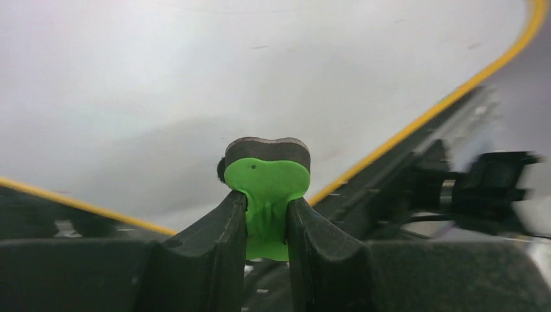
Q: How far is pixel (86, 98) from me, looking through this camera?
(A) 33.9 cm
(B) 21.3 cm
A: B
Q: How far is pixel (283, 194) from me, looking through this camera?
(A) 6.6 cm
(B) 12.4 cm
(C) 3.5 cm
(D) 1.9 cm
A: B
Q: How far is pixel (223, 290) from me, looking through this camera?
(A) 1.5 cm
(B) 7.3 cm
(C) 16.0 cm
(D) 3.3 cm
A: B
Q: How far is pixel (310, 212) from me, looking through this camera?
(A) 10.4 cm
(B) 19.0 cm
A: A
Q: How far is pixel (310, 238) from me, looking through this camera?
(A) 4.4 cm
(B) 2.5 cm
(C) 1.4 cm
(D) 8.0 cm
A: D
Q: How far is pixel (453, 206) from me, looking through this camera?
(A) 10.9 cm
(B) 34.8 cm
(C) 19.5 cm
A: B
